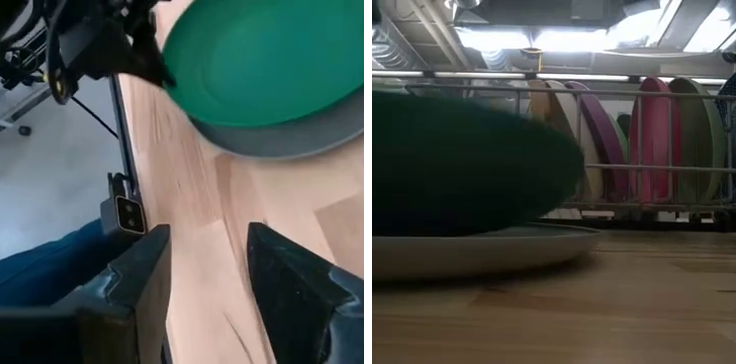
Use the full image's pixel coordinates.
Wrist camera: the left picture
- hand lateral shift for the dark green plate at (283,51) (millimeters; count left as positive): -96
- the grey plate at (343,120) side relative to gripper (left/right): right
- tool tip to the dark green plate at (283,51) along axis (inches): 11
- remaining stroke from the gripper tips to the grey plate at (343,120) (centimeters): 20
